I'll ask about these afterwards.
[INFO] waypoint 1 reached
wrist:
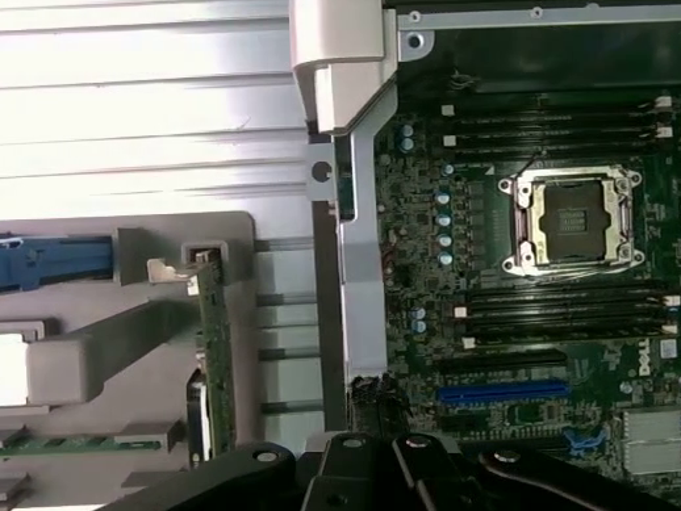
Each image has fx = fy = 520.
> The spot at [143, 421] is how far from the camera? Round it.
37 centimetres
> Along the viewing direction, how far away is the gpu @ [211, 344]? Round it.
30 centimetres
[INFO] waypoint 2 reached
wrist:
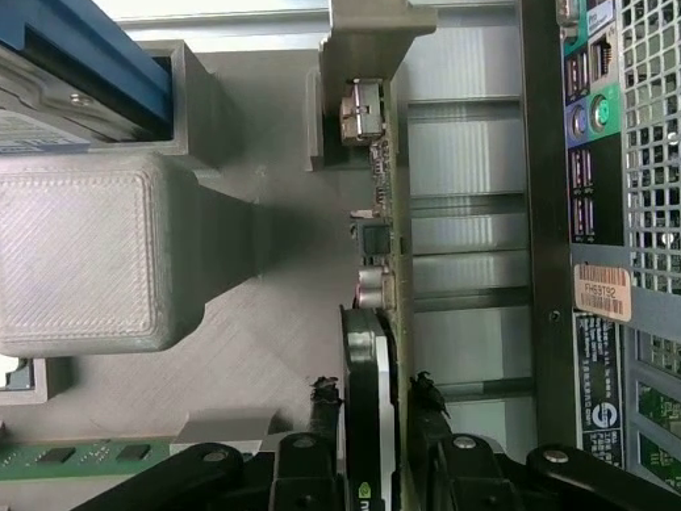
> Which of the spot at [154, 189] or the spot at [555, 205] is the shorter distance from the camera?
the spot at [154, 189]
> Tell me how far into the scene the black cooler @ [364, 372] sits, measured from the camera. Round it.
14 centimetres
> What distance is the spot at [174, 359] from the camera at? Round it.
21 centimetres
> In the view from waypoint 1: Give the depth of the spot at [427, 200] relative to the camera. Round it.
35 centimetres
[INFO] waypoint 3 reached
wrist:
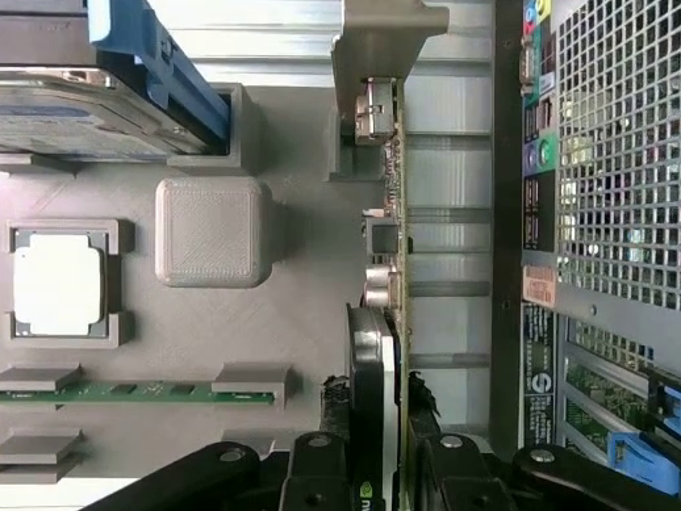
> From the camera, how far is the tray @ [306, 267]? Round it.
27 centimetres
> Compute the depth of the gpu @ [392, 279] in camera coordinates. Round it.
15 centimetres
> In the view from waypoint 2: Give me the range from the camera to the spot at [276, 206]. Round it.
21 centimetres
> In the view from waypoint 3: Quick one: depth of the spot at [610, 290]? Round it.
18 centimetres
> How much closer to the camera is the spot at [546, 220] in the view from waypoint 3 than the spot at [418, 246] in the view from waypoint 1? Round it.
12 centimetres
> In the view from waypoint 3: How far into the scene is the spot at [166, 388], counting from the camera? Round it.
26 centimetres
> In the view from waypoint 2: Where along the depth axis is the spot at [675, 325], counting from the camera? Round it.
14 centimetres
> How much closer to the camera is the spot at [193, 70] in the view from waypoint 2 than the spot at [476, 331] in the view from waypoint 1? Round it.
18 centimetres
